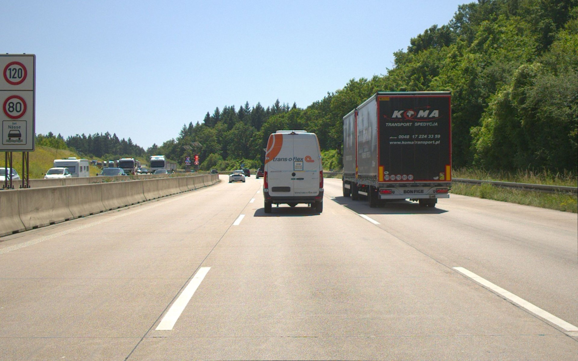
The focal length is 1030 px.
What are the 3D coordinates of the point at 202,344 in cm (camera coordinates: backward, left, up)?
(-895, 73, -145)

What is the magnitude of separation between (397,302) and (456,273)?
329 centimetres

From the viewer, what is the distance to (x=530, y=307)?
11621mm

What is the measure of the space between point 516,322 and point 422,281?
3.70m

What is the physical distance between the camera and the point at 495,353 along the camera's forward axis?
848 cm

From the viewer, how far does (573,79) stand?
50710 mm

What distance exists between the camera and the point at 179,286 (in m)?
13.3

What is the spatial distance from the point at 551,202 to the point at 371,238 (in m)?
17.1

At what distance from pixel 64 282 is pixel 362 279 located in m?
4.01

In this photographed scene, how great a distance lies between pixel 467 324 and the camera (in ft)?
33.0

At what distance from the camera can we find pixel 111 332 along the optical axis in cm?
962

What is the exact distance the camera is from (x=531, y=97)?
177ft

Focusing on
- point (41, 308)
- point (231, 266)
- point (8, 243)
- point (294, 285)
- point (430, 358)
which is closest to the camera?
point (430, 358)

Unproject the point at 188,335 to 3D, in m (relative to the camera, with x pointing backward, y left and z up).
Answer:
(-9.43, 0.90, -1.44)

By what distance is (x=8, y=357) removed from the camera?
831 centimetres

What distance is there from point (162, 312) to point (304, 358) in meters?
3.03

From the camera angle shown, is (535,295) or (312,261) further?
(312,261)

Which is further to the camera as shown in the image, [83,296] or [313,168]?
[313,168]

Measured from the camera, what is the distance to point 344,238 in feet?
72.1

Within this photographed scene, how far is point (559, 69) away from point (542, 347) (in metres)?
46.5

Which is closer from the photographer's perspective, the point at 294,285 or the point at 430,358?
the point at 430,358

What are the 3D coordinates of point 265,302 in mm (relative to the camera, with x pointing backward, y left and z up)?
(-11759, 247, -1422)

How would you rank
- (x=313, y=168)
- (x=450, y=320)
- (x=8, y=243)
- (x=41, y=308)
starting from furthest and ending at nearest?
(x=313, y=168) > (x=8, y=243) > (x=41, y=308) > (x=450, y=320)
